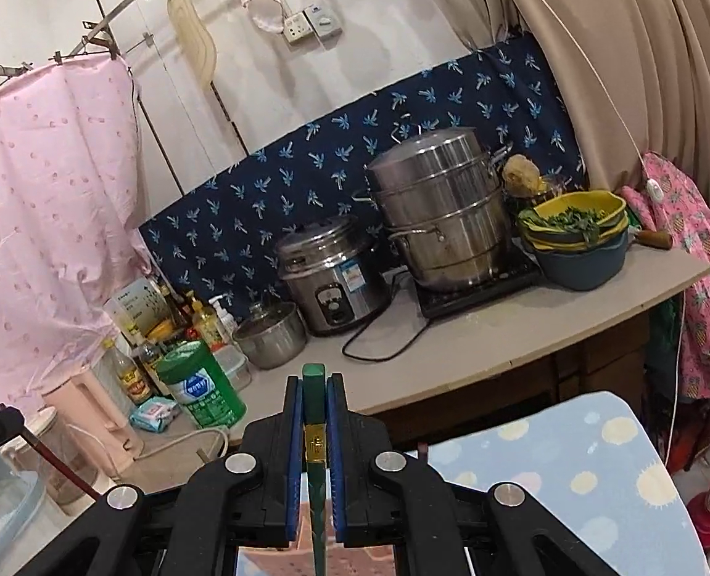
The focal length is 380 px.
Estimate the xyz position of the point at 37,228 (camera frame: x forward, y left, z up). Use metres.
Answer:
(0.786, 0.878, 0.173)

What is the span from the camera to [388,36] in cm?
103.5

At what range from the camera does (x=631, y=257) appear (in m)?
0.693

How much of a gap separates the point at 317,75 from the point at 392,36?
0.919 feet

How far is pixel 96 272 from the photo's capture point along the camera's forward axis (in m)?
0.978

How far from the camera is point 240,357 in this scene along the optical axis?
918 millimetres

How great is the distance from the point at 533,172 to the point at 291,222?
2.355ft

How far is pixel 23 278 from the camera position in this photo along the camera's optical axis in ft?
2.245

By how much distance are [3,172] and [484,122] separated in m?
1.389

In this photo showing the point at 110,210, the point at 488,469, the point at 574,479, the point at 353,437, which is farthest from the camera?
the point at 110,210

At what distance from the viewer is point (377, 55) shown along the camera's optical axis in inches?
41.69

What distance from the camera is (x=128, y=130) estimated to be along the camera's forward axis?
109.8 cm

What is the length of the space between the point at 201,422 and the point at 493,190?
2.587 feet

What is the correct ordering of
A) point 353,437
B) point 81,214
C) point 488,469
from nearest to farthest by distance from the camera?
point 353,437
point 488,469
point 81,214

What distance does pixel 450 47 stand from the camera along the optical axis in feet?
3.405

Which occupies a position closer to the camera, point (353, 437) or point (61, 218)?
point (353, 437)

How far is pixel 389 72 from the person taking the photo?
42.47 inches

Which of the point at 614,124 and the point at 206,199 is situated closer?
the point at 614,124

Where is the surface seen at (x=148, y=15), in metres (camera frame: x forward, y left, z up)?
(0.991, 0.729, 1.028)

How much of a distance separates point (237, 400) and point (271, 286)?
1.854 feet

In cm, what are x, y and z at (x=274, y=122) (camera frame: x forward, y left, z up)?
(115.1, 25.4, 54.5)

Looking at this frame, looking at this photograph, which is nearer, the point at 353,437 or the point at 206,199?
the point at 353,437

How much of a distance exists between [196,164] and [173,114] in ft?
0.700
